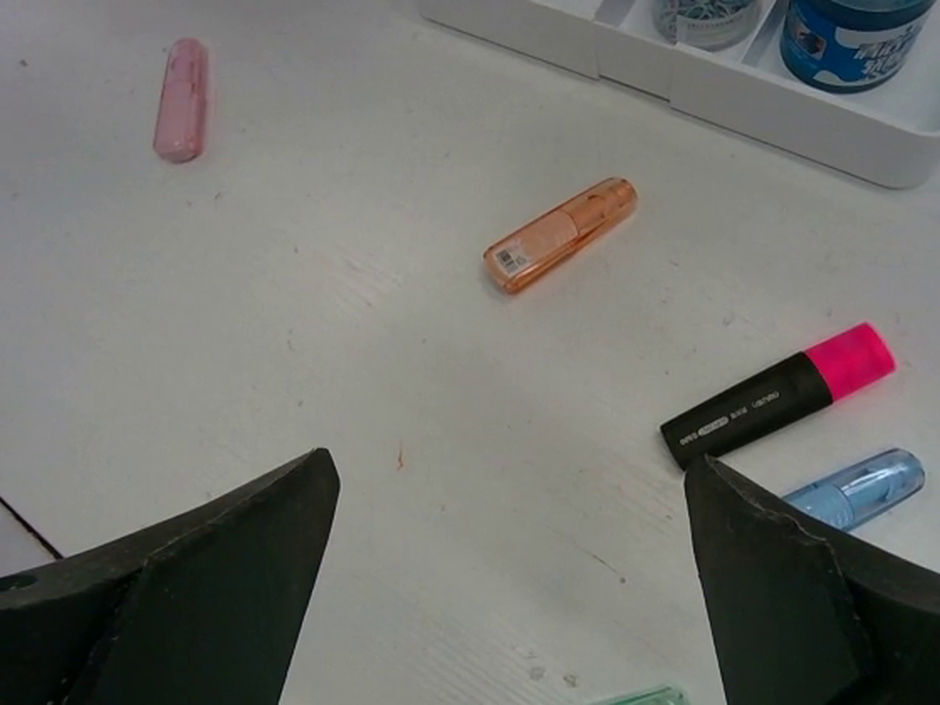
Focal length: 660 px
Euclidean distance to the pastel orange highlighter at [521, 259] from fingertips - 197 millimetres
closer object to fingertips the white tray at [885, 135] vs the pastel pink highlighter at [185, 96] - the white tray
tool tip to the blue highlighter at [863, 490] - 192 millimetres
